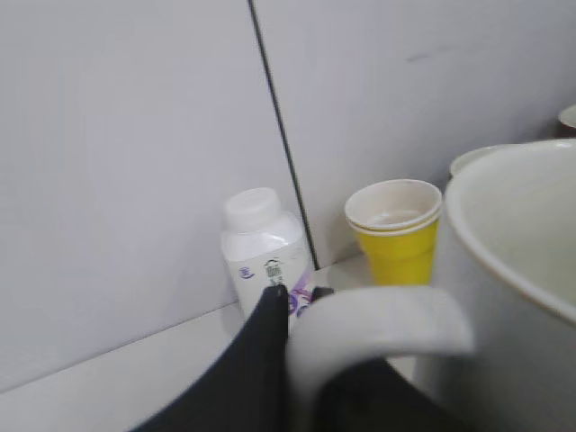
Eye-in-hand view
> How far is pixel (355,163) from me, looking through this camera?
40.2 cm
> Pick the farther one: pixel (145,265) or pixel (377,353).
pixel (145,265)
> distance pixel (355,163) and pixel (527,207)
29.3 cm
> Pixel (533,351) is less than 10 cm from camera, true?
yes
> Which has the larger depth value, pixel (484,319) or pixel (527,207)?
pixel (527,207)
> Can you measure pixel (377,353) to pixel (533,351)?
2.3 cm
